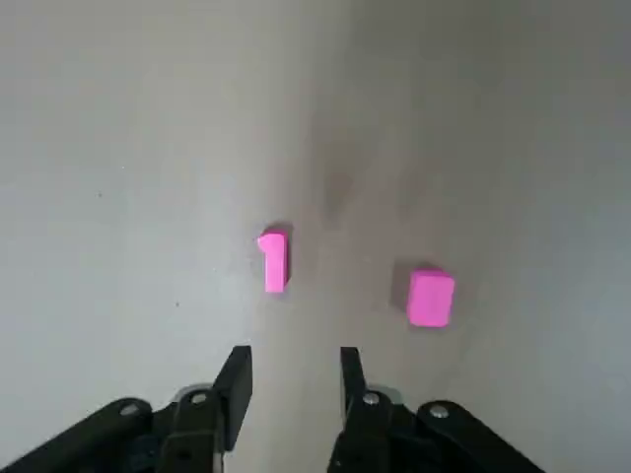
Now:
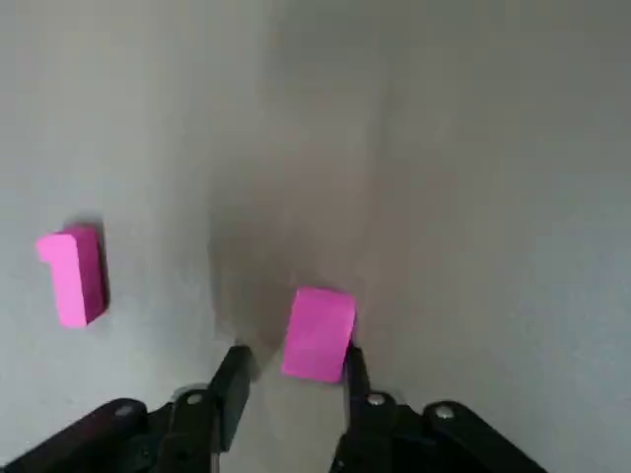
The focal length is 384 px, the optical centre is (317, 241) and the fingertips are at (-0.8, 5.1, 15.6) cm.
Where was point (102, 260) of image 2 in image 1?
[289, 251]
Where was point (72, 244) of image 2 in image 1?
[281, 240]
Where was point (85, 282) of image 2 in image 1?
[283, 264]
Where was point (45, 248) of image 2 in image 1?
[264, 243]
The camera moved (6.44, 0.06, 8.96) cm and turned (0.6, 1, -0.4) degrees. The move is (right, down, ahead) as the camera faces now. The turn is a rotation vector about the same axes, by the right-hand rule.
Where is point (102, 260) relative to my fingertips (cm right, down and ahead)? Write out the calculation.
In image 1: (289, 251)
Lens distortion: small
Without the rotation = (289, 251) rotated by (-0.6, -1, 0.4) degrees = (282, 255)
Parallax in x = 282 − 102 = 180 px
Pixels from centre = 282 − 317 = -35 px
Depth = (focal length × move right − pixels from centre × move ahead) ÷ parallax = (384 × 6.44 − (-35) × 8.96) ÷ 180 = (2472.96 − (-313.6)) ÷ 180 = 2786.56 ÷ 180 = 15.5 cm
Right of the camera = (x − centre x) × depth ÷ focal length = (102 − 317) × 15.5 ÷ 384 = -8.7 cm
Down from the camera = (y − centre y) × depth ÷ focal length = (260 − 241) × 15.5 ÷ 384 = 0.8 cm
Offset = (right, down, depth) − fingertips = (-8.7, 0.8, 15.5) − (-0.8, 5.1, 15.6) = (-7.9, -4.3, -0.1) cm
Between the fingers? no
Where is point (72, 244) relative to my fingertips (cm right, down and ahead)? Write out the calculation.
In image 1: (281, 240)
Lens distortion: small
Without the rotation = (281, 240) rotated by (-0.6, -1, 0.4) degrees = (274, 244)
Parallax in x = 274 − 72 = 202 px
Pixels from centre = 274 − 317 = -43 px
Depth = (focal length × move right − pixels from centre × move ahead) ÷ parallax = (384 × 6.44 − (-43) × 8.96) ÷ 202 = (2472.96 − (-385.28)) ÷ 202 = 2858.24 ÷ 202 = 14.1 cm
Right of the camera = (x − centre x) × depth ÷ focal length = (72 − 317) × 14.1 ÷ 384 = -9.0 cm
Down from the camera = (y − centre y) × depth ÷ focal length = (244 − 241) × 14.1 ÷ 384 = 0.1 cm
Offset = (right, down, depth) − fingertips = (-9.0, 0.1, 14.1) − (-0.8, 5.1, 15.6) = (-8.2, -5.0, -1.5) cm
Between the fingers? no
